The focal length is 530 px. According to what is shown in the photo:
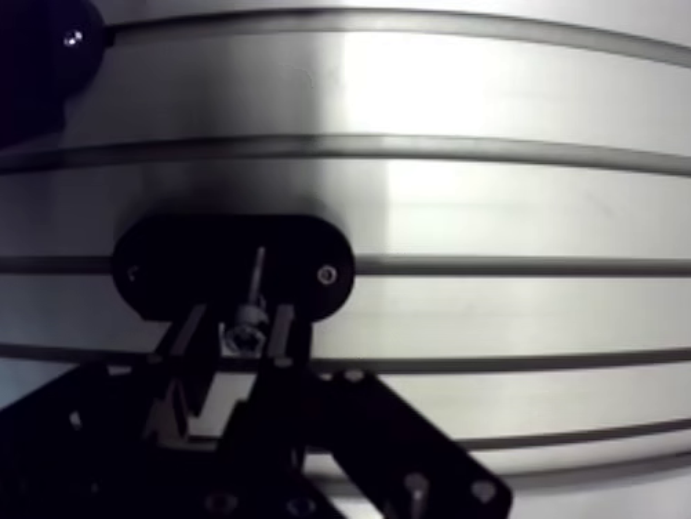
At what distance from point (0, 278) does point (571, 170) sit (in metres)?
0.273

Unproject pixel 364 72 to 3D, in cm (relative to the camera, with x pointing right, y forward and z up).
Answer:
(0.7, 19.2, 7.1)

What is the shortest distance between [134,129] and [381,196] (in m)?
0.105

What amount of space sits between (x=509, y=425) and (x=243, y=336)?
154mm

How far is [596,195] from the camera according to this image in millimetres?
209

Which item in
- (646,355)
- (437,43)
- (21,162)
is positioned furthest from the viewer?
(646,355)

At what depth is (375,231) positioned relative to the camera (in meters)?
0.216

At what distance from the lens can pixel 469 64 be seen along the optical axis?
191 mm

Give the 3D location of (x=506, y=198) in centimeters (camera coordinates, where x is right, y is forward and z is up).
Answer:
(6.6, 21.0, 2.5)

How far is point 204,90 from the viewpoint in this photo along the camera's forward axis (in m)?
0.195

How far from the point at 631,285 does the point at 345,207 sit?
13.9cm

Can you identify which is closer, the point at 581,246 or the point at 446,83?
the point at 446,83

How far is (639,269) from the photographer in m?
0.226

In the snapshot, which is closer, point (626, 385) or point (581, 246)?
point (581, 246)

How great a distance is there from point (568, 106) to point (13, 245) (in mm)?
258

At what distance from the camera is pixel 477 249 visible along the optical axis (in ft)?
0.716

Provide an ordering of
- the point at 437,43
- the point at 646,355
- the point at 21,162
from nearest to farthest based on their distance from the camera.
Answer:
1. the point at 437,43
2. the point at 21,162
3. the point at 646,355

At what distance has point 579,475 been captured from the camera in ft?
0.865

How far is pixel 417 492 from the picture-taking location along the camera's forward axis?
0.092m

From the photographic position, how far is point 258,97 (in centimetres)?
19.6

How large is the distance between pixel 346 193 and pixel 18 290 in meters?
0.170

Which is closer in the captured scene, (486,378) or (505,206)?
(505,206)

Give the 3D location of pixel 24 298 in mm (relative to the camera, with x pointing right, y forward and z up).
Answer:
(-161, 229, -19)
